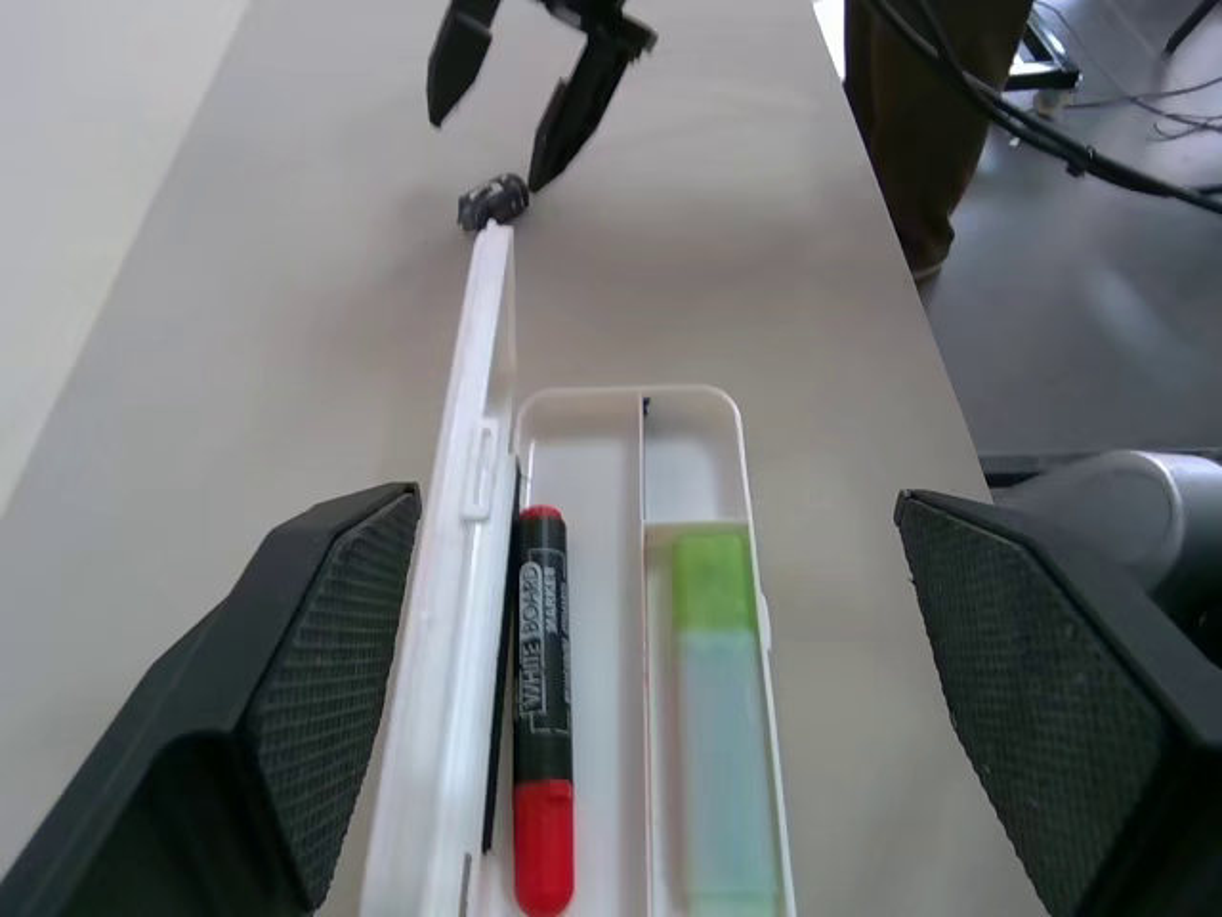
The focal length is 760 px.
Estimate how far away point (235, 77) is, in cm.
46.3
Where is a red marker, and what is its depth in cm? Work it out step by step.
Position in the image: (541, 654)
Opposite edges: (514, 711), (569, 711)
Apparent size = 569 - 514 = 55 px
Actual size ≈ 1.6 cm
Distance = focal length × actual size / apparent size = 760 × 1.6 / 55 = 22.1 cm
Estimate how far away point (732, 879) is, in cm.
20.5
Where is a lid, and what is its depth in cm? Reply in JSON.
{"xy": [440, 721], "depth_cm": 14.1}
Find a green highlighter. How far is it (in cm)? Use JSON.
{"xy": [732, 870], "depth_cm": 20.7}
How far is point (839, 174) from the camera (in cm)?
37.4
